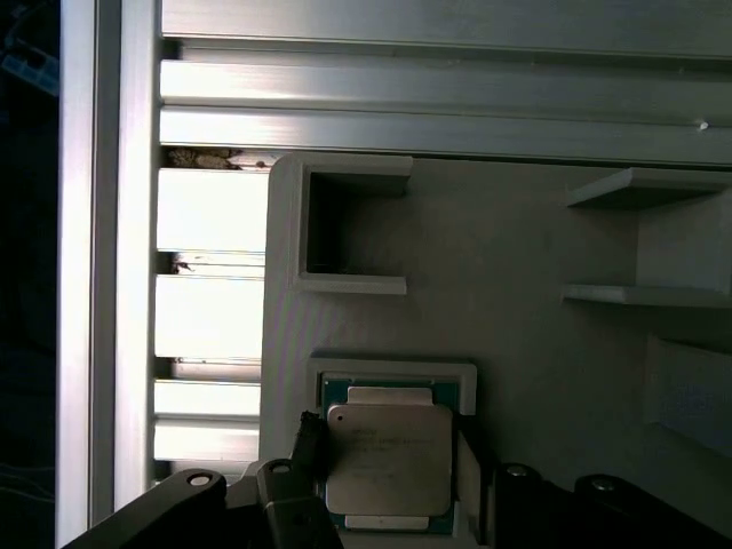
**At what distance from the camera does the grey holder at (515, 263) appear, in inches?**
6 in

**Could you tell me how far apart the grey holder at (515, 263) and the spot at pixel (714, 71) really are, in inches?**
4 in

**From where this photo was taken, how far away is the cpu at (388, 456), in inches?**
6 in

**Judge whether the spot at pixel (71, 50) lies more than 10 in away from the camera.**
no

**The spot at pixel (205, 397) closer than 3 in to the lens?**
no

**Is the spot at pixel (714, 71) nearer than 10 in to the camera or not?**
yes

